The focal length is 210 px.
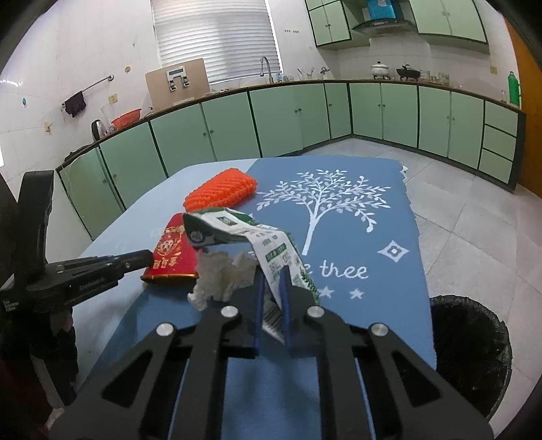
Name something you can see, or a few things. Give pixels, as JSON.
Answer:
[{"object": "black bin", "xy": [471, 352]}]

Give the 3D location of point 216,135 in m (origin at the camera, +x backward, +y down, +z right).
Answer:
(-1.572, -0.714, -0.462)

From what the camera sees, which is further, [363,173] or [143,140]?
[143,140]

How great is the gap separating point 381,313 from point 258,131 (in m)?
1.850

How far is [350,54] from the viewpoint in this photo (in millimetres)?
2092

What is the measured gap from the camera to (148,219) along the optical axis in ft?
1.142

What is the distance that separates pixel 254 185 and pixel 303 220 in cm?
11.2

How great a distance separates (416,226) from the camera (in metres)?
0.214

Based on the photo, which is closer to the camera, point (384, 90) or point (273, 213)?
point (273, 213)

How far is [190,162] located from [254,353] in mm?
1719

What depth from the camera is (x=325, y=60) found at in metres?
2.230

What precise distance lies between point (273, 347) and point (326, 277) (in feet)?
0.262

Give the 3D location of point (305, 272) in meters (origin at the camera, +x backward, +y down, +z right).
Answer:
(-0.135, 0.034, 0.022)

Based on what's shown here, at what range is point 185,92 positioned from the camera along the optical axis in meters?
1.431

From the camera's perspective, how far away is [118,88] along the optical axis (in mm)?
1240

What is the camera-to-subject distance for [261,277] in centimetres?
10.6

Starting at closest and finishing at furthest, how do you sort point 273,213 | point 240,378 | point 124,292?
point 240,378 < point 124,292 < point 273,213

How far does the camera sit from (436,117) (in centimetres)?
131.7
